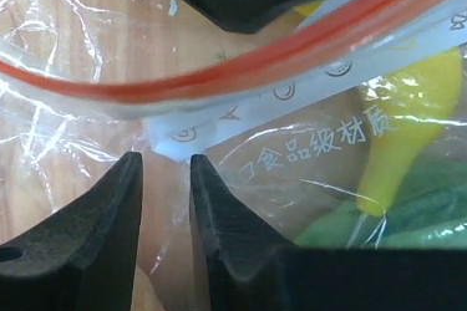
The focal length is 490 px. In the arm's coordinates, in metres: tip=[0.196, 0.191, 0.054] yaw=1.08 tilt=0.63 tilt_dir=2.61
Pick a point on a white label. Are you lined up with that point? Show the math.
White label: at (179, 136)
Spot straight below the gripper: (165, 131)
Offset right in the image ≈ 0.005 m
Offset up in the image ≈ -0.002 m
Image right, in the arm's axes = (cos(yaw), sin(yaw)) = (cos(1.08), sin(1.08)) = (0.471, 0.882)
Image up, in the arm's axes = (-sin(yaw), cos(yaw)) = (-0.882, 0.471)
Move = offset right × image right + offset up × image up = 0.005 × (0.471, 0.882) + (-0.002) × (-0.882, 0.471) = (0.004, 0.003) m
Goal = tip + move = (0.196, 0.191) + (0.004, 0.003) = (0.200, 0.194) m
Length of the move = √(0.004² + 0.003²) = 0.005 m
Lined up (within 0.02 m)? 0.005 < 0.02, so yes
